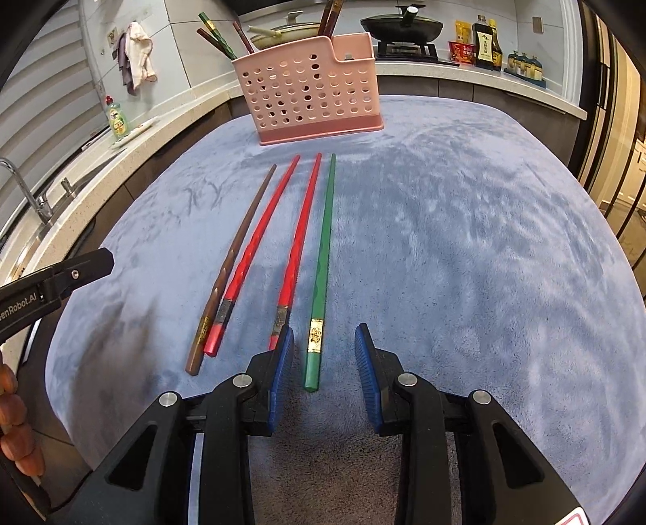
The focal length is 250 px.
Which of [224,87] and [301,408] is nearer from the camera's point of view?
[301,408]

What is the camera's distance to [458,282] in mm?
137

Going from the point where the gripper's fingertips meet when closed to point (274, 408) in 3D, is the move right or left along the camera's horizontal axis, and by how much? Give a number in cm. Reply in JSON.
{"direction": "left", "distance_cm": 1.7}

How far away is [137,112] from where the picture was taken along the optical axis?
658 mm

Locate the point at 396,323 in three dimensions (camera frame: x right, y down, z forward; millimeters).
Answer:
(39, 28, 131)

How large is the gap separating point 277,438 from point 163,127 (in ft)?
2.078

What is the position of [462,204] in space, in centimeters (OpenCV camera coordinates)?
(11.3, -5.5, 17.8)

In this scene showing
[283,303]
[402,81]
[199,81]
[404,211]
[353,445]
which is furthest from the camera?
[199,81]

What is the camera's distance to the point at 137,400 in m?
0.122

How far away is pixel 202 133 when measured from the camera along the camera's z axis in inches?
22.41

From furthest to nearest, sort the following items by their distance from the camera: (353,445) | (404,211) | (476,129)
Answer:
(476,129), (404,211), (353,445)

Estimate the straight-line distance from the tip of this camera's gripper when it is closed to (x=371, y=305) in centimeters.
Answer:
3.3

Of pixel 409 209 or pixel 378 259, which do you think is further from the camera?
pixel 409 209

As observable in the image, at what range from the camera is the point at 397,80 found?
55.8 centimetres

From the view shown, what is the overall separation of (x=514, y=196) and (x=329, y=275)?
0.187 meters

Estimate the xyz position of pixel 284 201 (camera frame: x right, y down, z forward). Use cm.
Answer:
(-3.7, -6.4, 22.2)

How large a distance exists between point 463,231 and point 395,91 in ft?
2.234

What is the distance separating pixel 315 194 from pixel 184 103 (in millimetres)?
852

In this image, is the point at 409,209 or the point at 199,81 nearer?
the point at 409,209

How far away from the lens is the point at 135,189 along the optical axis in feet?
1.289

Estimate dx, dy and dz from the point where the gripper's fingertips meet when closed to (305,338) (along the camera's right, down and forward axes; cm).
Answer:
(-1.2, 0.1, 0.6)

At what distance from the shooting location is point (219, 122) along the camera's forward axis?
64.0 cm

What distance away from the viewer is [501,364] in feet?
0.330

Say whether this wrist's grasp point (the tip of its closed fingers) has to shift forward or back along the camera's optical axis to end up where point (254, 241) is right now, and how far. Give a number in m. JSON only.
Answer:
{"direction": "forward", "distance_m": 0.060}

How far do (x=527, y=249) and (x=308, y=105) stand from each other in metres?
0.301

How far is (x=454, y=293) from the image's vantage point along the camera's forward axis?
0.437 ft
